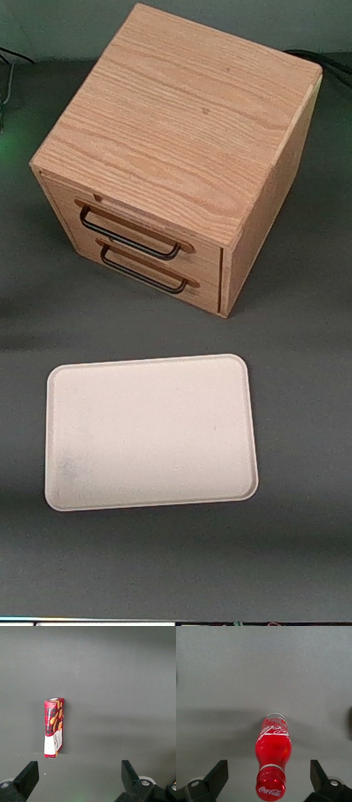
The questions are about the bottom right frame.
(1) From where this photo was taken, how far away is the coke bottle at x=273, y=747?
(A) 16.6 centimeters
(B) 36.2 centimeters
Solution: A
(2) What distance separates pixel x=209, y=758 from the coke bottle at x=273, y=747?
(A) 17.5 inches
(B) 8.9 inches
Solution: B
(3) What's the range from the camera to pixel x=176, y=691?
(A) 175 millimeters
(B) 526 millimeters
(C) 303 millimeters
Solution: C
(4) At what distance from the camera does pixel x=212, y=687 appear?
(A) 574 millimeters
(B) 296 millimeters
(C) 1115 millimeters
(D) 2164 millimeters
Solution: B
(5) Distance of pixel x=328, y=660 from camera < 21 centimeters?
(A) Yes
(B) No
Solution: B
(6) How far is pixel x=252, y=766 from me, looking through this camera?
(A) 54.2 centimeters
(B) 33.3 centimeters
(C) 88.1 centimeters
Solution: B
